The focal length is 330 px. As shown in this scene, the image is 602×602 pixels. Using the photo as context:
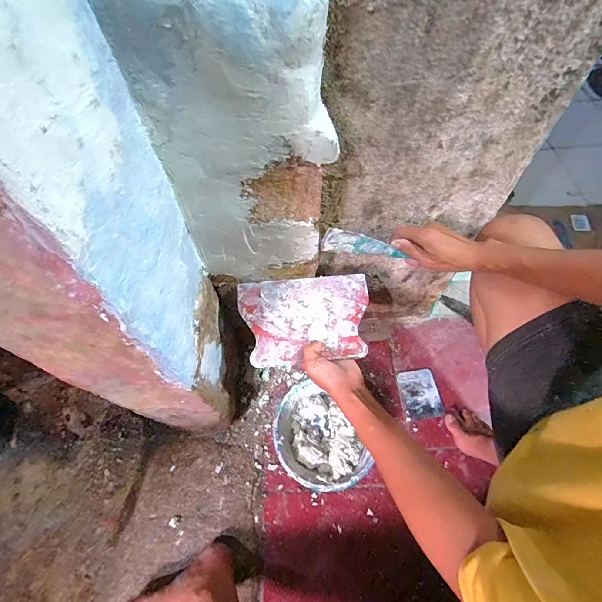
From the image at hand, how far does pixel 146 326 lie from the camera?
30.7 cm

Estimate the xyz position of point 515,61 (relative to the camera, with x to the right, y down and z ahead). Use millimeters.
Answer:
(217, -242, 336)

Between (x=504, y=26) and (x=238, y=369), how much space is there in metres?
0.67

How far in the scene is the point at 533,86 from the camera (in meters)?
0.36

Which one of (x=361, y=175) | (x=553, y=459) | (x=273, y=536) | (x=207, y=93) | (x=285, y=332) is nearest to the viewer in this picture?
(x=207, y=93)

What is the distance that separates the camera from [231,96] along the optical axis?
0.967 feet

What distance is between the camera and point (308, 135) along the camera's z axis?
1.093 ft

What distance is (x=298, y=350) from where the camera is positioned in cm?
50.8

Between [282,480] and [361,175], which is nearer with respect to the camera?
[361,175]

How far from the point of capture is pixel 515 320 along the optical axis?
48.2 cm

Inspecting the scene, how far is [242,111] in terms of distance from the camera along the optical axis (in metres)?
0.31

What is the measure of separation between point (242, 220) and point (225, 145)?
4.16 inches

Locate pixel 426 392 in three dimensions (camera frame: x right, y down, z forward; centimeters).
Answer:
(27.3, 19.8, 72.0)

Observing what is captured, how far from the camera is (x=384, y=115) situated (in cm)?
37.4

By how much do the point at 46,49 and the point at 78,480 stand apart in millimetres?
799

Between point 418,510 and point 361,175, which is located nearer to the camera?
point 418,510

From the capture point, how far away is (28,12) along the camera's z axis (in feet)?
0.55

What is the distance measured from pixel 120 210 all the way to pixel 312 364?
313mm

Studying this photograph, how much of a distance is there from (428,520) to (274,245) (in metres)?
0.37

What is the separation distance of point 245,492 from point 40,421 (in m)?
0.51

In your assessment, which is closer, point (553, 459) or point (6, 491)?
point (553, 459)

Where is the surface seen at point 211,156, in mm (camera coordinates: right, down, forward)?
(-93, -150, 344)

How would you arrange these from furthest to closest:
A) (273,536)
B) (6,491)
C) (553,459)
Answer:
(6,491)
(273,536)
(553,459)
